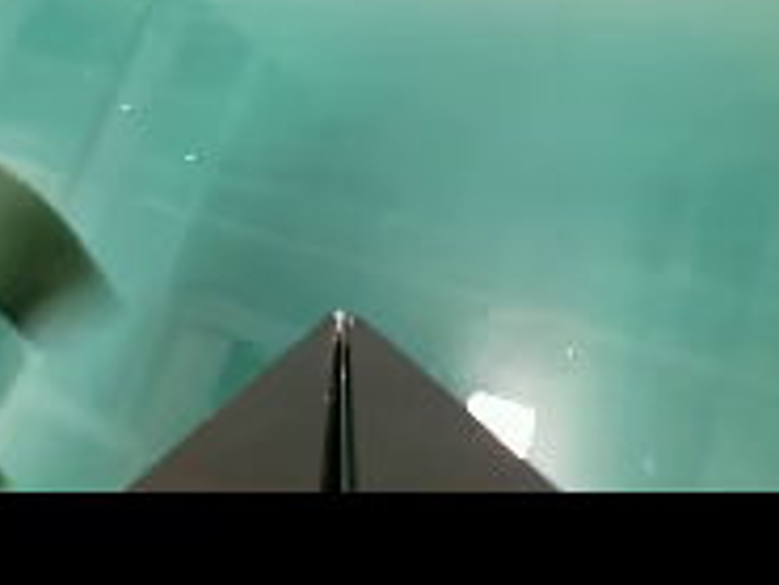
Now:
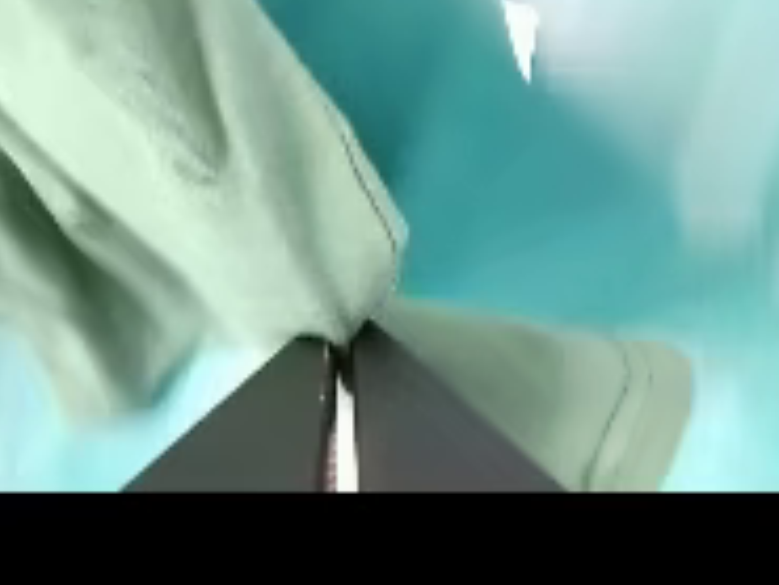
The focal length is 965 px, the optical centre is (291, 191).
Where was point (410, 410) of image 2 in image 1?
on the gripper
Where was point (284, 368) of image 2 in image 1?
on the gripper
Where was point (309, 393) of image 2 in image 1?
on the gripper
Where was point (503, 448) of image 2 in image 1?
on the gripper
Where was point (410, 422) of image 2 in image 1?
on the gripper
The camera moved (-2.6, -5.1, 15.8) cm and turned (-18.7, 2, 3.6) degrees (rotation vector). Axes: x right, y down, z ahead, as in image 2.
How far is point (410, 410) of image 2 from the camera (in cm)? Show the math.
In image 1: it moves with the camera, so can't triangulate
Depth ≈ 12.6 cm
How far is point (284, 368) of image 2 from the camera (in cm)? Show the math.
In image 1: it moves with the camera, so can't triangulate
Depth ≈ 14.4 cm
